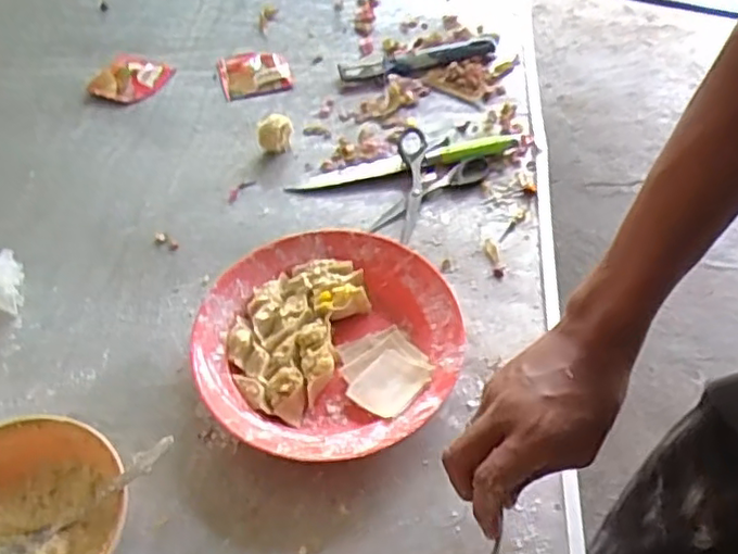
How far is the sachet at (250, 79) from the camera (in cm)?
81.4
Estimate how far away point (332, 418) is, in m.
0.540
